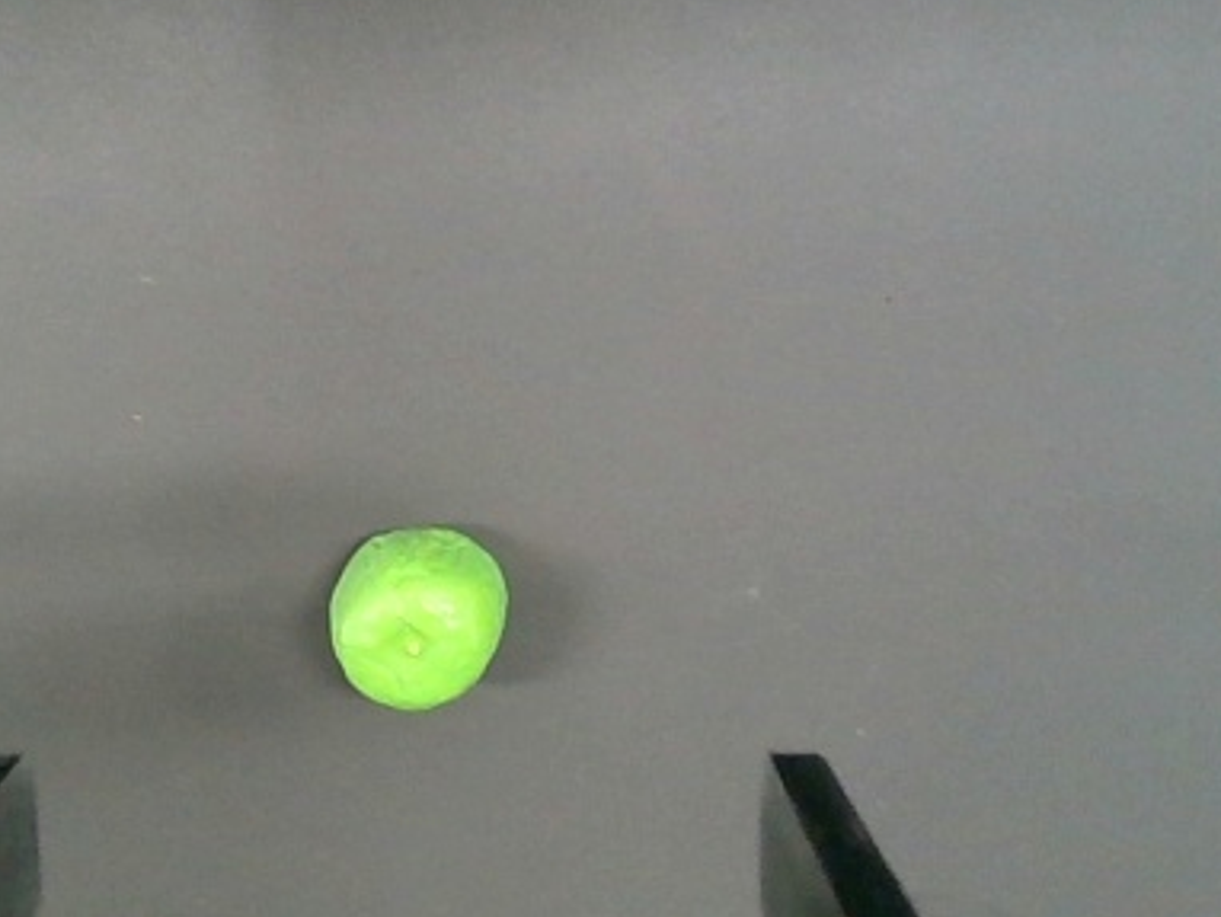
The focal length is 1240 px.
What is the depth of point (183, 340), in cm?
55.7
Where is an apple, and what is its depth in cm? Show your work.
Location: (420, 621)
Edge pixels: (417, 528), (417, 710)
Apparent size = 710 - 528 = 182 px
Physical size ≈ 7.6 cm
Depth = focal length × physical size / apparent size = 1240 × 7.6 / 182 = 51.8 cm
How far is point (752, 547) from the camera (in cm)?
56.6
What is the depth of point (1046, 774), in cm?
58.1
